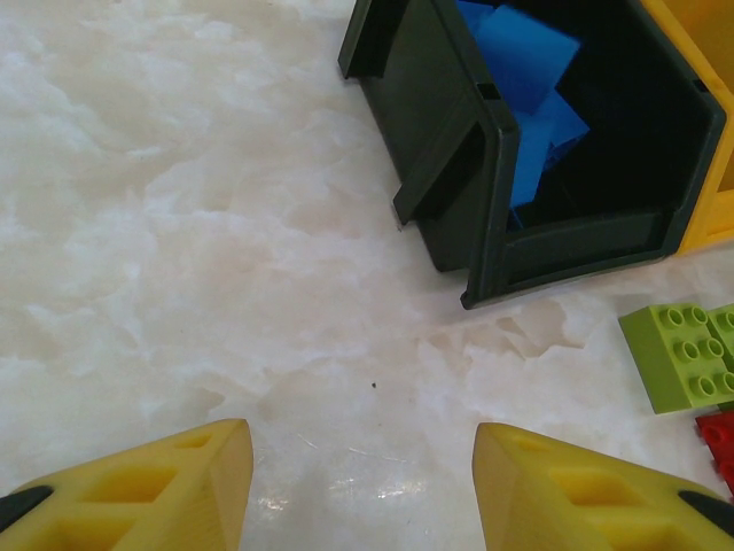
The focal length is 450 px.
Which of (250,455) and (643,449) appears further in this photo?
(643,449)

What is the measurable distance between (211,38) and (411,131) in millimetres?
118

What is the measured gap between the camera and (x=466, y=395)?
18.6 centimetres

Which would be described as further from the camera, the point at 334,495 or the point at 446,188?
the point at 446,188

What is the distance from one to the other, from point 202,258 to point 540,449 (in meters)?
0.142

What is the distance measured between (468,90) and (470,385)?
0.114 m

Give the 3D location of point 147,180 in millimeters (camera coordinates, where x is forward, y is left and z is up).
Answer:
(185, 87, 41)

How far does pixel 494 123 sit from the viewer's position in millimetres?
135

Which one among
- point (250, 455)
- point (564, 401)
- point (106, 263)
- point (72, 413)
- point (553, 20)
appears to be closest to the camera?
point (250, 455)

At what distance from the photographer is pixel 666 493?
6.3 cm

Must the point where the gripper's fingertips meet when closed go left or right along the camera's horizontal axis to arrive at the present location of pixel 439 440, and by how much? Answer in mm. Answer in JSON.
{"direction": "right", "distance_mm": 30}

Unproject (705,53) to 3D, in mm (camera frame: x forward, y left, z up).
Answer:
(282, -219, 142)

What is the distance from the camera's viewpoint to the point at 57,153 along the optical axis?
0.179 meters

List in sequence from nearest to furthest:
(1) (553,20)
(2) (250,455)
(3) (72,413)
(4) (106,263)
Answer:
(2) (250,455) → (3) (72,413) → (4) (106,263) → (1) (553,20)

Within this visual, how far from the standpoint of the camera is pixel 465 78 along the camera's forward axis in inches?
5.82

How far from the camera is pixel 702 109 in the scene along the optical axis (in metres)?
0.176

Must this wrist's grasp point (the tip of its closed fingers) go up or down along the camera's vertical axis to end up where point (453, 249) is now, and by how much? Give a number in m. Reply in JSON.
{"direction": "up", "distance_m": 0.047}

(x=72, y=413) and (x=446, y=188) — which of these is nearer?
(x=72, y=413)

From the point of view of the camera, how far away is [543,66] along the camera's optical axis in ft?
0.578

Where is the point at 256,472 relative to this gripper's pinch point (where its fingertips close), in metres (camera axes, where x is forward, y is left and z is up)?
(0.058, 0.036, -0.031)

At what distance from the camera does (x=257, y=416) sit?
0.522ft

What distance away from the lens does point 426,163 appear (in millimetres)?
180

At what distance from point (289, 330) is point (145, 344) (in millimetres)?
52

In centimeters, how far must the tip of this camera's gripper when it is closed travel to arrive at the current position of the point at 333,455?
7.4

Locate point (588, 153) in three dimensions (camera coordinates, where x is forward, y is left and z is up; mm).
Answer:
(225, -115, 63)

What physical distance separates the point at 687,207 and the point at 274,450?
0.198 metres

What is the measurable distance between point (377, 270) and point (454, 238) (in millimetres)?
36
